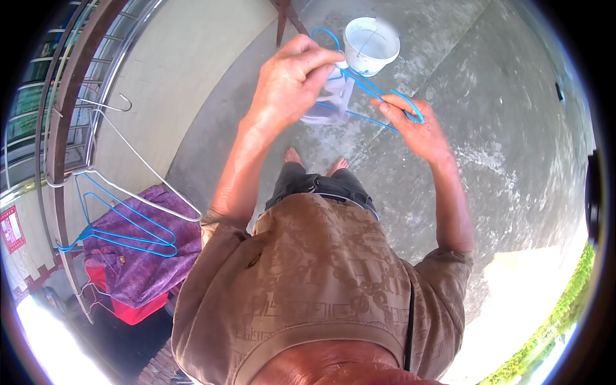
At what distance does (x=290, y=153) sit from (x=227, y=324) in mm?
1215

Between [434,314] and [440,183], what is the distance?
194 millimetres

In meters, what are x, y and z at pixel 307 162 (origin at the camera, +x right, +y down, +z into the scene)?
(0.046, -0.245, 1.307)

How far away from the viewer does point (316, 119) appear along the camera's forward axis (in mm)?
476

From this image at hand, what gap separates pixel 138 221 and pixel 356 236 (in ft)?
2.992

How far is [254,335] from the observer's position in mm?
146

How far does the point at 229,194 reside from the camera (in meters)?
0.282

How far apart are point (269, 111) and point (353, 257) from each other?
0.196 m

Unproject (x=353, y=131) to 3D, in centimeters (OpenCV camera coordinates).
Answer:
(34.8, -44.5, 121.8)

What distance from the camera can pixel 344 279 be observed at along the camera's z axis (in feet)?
0.611

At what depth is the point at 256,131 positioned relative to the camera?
21.9 cm

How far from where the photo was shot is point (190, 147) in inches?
56.01

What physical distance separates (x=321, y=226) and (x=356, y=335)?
0.513 feet

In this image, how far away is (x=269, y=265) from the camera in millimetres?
216

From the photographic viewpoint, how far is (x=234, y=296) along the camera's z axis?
18.7cm

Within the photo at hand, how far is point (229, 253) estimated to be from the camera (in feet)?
0.845

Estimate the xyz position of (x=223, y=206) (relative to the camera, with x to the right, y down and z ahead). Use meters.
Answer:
(-0.121, 0.012, 0.294)
